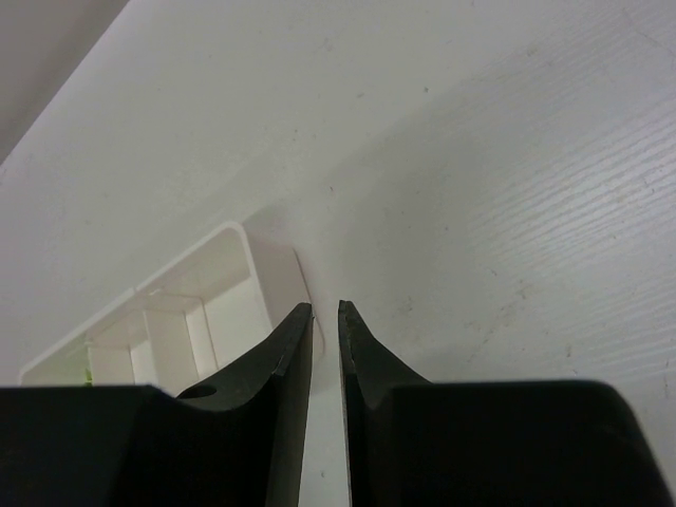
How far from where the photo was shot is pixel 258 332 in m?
0.309

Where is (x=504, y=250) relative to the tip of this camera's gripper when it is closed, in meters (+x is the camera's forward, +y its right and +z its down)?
(0.075, 0.094, -0.022)

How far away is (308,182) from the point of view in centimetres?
30.0

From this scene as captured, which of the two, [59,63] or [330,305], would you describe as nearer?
[330,305]

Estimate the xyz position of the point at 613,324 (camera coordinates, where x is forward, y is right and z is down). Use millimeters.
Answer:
(194, 128, 32)

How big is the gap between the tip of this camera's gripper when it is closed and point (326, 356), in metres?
0.136

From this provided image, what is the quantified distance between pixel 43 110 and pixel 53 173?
4.30 inches

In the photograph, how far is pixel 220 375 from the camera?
8.5cm

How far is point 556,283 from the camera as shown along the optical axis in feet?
0.686

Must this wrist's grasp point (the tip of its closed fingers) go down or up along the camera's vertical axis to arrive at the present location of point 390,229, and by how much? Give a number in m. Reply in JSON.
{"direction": "up", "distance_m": 0.036}

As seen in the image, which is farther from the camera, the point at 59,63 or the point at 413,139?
the point at 59,63

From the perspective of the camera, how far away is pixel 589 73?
0.690 feet

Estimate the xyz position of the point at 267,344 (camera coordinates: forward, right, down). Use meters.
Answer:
(0.103, -0.018, 0.022)

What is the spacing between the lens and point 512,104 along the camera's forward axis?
0.229m

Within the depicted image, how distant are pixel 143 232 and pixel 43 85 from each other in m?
0.324

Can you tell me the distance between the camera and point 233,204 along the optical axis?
1.113ft

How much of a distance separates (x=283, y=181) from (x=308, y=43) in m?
0.106

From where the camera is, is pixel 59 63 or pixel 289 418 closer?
pixel 289 418

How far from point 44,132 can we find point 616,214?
655 millimetres

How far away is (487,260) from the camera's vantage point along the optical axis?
0.748 feet

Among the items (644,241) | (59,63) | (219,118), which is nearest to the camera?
(644,241)

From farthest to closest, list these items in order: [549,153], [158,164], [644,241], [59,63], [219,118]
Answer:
[59,63] → [158,164] → [219,118] → [549,153] → [644,241]

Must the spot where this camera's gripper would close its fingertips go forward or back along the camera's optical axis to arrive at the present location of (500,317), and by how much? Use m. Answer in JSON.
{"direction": "forward", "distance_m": 0.073}

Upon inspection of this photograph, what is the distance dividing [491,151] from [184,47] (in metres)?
0.323

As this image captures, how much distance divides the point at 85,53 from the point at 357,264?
493 mm

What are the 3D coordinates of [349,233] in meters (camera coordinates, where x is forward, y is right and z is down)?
(0.277, 0.006, -0.015)

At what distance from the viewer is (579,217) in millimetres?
207
